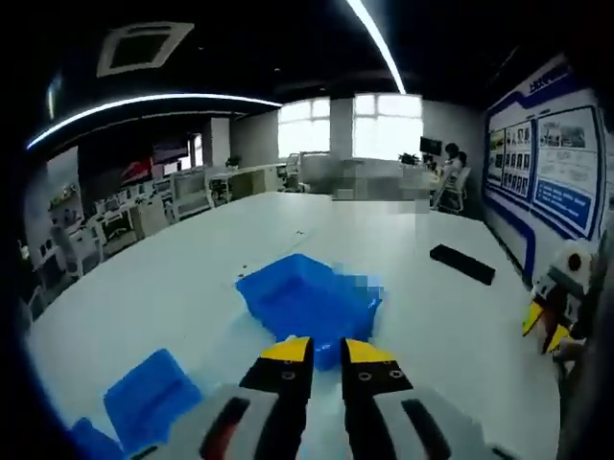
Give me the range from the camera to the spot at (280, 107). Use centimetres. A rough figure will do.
Its depth is about 430 cm.
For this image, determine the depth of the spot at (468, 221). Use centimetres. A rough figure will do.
Looks like 67 cm.
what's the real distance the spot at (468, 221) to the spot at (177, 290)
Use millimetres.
Estimated: 983 mm.
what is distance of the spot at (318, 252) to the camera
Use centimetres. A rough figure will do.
Approximately 45 cm.
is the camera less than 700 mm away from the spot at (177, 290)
yes
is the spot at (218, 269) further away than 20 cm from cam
yes
